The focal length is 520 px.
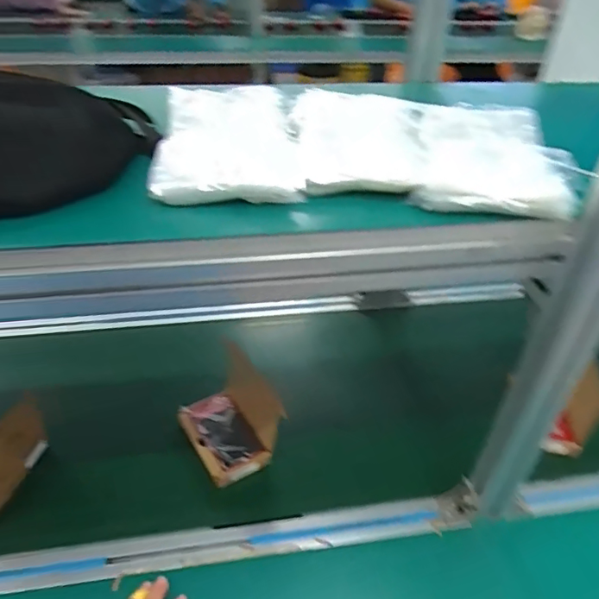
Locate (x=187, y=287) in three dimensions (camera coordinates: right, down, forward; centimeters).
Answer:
(-8.9, -0.9, 41.4)

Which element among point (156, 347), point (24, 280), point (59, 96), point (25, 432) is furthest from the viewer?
point (156, 347)

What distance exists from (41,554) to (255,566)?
25.9 cm

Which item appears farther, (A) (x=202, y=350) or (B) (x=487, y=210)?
(A) (x=202, y=350)

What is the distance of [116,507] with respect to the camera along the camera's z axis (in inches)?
26.63

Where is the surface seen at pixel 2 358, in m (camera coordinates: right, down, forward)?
(-0.536, 0.107, 0.938)

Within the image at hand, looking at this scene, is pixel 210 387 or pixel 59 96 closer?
pixel 59 96

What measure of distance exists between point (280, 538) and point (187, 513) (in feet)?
0.402

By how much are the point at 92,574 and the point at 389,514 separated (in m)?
0.366

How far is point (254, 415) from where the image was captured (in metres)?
0.757

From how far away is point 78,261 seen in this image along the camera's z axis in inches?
15.28

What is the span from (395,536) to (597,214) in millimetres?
449

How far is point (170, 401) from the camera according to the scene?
31.28 inches

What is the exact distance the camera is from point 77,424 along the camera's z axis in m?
0.785

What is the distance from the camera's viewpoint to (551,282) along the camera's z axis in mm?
469

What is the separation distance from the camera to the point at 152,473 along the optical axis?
0.711 metres

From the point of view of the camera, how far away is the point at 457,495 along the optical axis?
68.3 centimetres

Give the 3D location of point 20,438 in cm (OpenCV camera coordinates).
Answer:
(-34.5, 17.2, 64.2)

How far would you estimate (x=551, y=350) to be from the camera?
48.7 cm

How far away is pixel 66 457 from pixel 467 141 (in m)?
0.666

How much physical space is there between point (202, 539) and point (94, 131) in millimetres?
482

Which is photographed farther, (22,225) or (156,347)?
(156,347)

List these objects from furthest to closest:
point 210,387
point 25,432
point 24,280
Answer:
1. point 210,387
2. point 25,432
3. point 24,280
